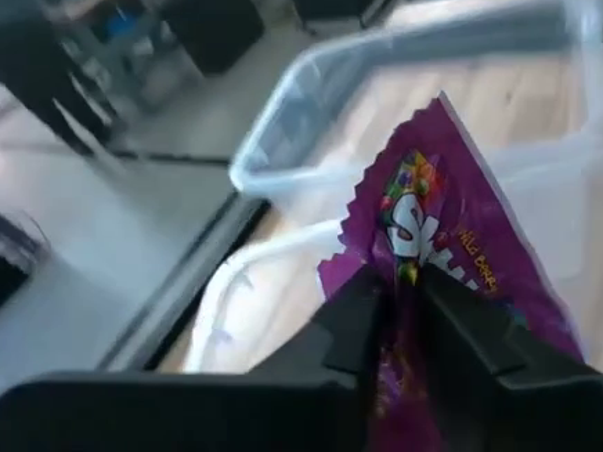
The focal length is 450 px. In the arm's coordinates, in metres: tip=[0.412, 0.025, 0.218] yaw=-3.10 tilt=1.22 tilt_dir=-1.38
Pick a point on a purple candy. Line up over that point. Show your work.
Purple candy: pixel (450, 250)
Going straight down, the gripper lands at: (404, 285)
Error right in the image ~ 0.013 m
Error up in the image ~ 0.001 m
Image right, in the arm's axes = (cos(yaw), sin(yaw)) = (cos(-3.10), sin(-3.10)) = (-0.999, -0.042)
Image up, in the arm's axes = (-sin(yaw), cos(yaw)) = (0.042, -0.999)
Move = error right * image right + error up * image up = 0.013 * (-0.999, -0.042) + 0.001 * (0.042, -0.999) = (-0.013, -0.002) m
New position = tip + move = (0.412, 0.025) + (-0.013, -0.002) = (0.399, 0.023) m
Distance to move = sqrt((-0.013)**2 + (-0.002)**2) = 0.013 m
Lined up to begin with (within 0.02 m)? 0.013 < 0.02, so yes
